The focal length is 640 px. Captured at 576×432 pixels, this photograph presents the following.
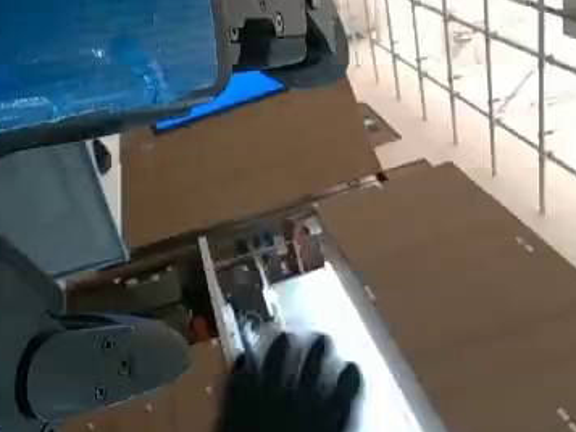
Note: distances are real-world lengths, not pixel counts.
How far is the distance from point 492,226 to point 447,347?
83.1 cm

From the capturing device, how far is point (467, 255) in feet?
9.895

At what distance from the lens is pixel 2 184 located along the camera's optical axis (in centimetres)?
107.6

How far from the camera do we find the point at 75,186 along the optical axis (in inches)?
43.34

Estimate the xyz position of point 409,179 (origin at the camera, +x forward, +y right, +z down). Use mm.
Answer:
(3634, 671, -203)

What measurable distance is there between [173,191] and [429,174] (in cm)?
143.1

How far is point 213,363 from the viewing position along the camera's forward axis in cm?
280.6

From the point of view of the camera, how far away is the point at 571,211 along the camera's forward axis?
138.83 inches

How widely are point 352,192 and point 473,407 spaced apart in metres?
1.517

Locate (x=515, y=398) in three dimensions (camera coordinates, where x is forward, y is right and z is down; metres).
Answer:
(2.332, 0.810, 0.658)

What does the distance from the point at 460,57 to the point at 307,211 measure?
164.9cm

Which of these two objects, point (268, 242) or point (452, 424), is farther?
point (268, 242)

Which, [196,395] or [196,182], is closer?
[196,395]

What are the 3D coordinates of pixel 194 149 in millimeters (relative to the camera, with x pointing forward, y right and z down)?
(3479, -521, -369)

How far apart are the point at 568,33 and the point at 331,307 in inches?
70.05

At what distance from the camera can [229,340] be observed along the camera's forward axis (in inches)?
117.78

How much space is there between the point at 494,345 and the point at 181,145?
6.254 ft

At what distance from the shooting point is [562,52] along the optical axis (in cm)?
331.7

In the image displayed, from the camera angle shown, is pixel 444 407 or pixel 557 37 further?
pixel 557 37

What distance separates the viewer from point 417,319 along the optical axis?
8.992ft

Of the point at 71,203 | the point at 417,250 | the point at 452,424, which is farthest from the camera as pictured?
the point at 417,250

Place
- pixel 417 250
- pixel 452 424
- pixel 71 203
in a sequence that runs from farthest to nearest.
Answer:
pixel 417 250, pixel 452 424, pixel 71 203

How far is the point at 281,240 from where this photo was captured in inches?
135.05
